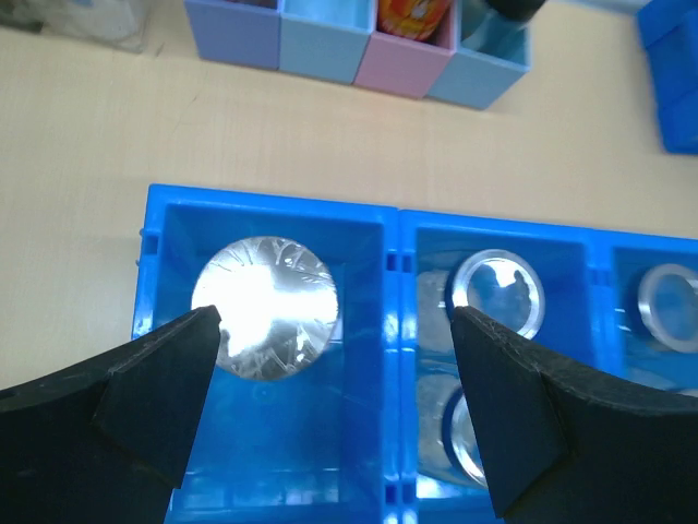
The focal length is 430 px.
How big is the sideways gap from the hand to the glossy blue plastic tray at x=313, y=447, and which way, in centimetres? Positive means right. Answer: -2.4
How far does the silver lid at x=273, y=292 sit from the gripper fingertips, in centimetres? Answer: 5.8
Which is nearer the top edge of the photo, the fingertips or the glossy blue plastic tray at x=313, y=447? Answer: the fingertips
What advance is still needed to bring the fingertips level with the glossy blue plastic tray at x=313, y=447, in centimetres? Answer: 2.0
